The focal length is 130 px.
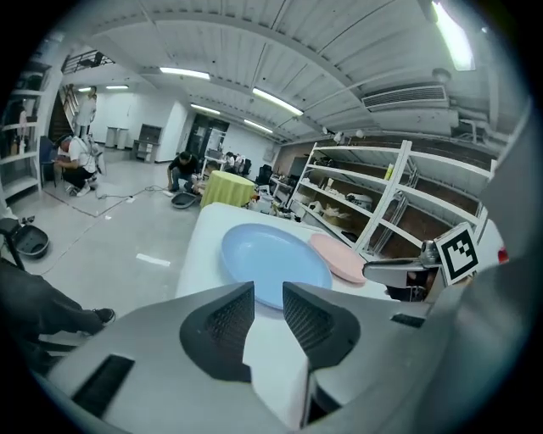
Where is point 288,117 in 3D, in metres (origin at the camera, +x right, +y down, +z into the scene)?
(0.546, -3.334, 3.654)

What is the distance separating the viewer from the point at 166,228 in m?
1.309

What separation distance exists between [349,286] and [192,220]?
1.966 meters

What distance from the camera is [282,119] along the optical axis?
13.164 feet

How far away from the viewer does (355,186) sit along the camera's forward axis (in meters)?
2.228

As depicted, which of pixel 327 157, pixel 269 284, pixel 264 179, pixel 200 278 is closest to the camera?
pixel 200 278

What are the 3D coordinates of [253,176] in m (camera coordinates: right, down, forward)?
(-0.902, -1.939, 6.049)

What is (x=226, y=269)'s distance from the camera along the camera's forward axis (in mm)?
225

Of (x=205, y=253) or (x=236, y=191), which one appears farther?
(x=236, y=191)

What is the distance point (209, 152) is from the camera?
3296mm

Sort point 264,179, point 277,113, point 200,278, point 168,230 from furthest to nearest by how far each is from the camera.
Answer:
1. point 264,179
2. point 277,113
3. point 168,230
4. point 200,278

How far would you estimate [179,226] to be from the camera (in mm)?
1460

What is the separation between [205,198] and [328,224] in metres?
1.789

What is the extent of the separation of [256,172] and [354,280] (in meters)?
6.306

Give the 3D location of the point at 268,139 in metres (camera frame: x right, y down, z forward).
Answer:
(-0.153, -3.641, 5.507)

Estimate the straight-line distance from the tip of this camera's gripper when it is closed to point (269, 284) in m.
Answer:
0.143

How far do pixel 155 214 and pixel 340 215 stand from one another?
2662 mm

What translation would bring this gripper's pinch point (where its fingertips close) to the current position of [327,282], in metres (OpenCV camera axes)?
(0.120, 0.098, 0.149)

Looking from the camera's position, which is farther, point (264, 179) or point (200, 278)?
point (264, 179)

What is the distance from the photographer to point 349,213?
7.240ft

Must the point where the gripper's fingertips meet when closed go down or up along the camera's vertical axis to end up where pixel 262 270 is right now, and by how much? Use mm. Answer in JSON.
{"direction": "down", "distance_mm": 62}

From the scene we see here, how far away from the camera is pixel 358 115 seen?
202.0 cm

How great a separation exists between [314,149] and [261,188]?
1539 mm

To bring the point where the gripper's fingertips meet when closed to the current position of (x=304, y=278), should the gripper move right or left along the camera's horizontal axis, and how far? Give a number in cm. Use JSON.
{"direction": "right", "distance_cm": 6.7}

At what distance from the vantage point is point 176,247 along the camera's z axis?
1157 millimetres

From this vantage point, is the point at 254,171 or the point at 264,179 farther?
the point at 254,171

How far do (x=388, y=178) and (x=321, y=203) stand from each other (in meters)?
1.837
